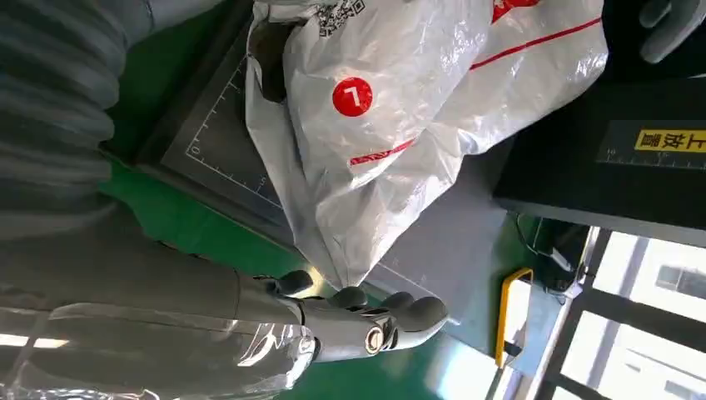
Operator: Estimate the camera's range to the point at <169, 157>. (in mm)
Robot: 185 mm
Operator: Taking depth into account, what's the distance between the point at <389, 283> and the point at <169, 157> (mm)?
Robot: 197 mm
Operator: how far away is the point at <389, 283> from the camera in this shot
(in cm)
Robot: 30.6 cm
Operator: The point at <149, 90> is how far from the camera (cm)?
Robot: 20.1 cm
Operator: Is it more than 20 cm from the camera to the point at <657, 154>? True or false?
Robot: True
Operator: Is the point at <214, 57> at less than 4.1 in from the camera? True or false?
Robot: False
